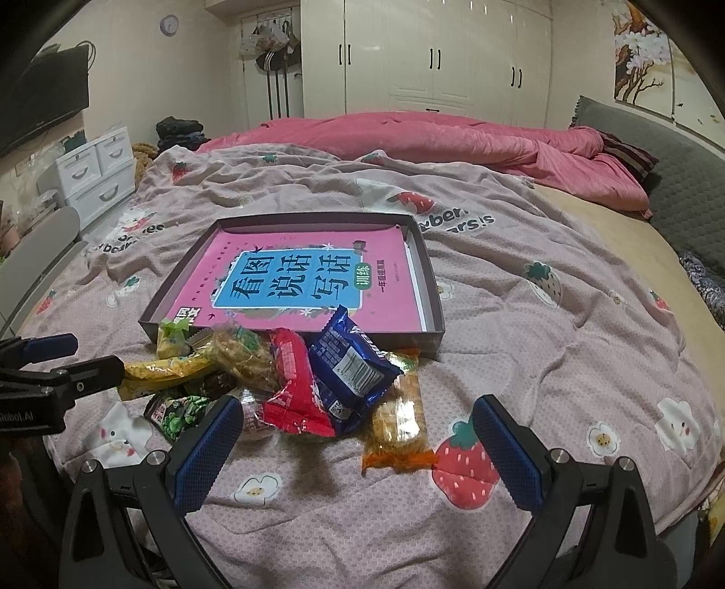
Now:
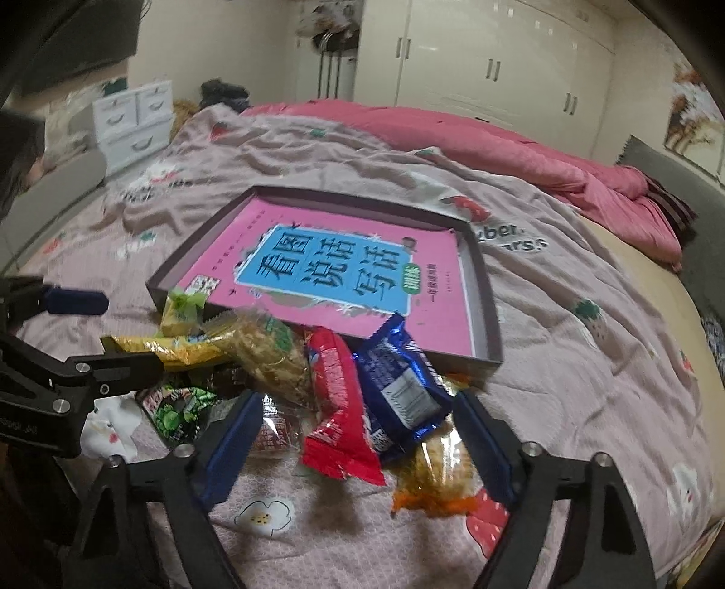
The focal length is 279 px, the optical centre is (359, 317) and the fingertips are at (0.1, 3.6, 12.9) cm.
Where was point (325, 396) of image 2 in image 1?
[283, 377]
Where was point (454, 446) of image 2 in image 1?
[405, 408]
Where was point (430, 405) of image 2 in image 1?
[372, 374]
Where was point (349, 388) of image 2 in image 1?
[298, 366]
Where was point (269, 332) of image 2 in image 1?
[239, 338]
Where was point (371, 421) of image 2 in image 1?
[325, 392]
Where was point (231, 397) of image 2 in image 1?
[217, 398]
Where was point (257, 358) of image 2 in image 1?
[232, 359]
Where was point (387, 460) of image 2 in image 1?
[350, 428]
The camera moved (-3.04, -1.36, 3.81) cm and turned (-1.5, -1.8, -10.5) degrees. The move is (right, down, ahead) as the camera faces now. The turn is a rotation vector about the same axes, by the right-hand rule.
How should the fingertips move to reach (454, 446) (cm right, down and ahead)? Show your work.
In image 1: (405, 408)
Lens distortion: too large to triangulate
Depth ≈ 14.3 cm
Right of the camera ≈ 5.5 cm
Down from the camera ≈ 7.5 cm
From the fingertips = (right, down, depth) − fingertips = (5.5, 7.5, 14.3) − (0.1, 3.6, 12.9) = (5.4, 3.9, 1.4) cm
Between the fingers? no
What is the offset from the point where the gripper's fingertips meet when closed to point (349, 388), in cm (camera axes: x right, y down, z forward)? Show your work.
In image 1: (298, 366)
Lens distortion: small
With the camera's turn undone = (298, 366) rotated by (1.5, 1.8, 10.5) degrees = (300, 347)
Disparity in x = 300 − 349 = -49 px
Pixels from centre = 300 − 359 = -59 px
Depth = (focal length × move right − pixels from centre × move ahead) ÷ disparity = (279 × (-3.04) − (-59) × 3.81) ÷ (-49) = (-848.16 − (-224.79)) ÷ (-49) = -623.37 ÷ (-49) = 12.7 cm
Right of the camera = (x − centre x) × depth ÷ focal length = (349 − 359) × 12.7 ÷ 279 = -0.5 cm
Down from the camera = (y − centre y) × depth ÷ focal length = (388 − 317) × 12.7 ÷ 279 = 3.2 cm
From the fingertips = (right, down, depth) − fingertips = (-0.5, 3.2, 12.7) − (0.1, 3.6, 12.9) = (-0.6, -0.4, -0.2) cm
Between the fingers? yes
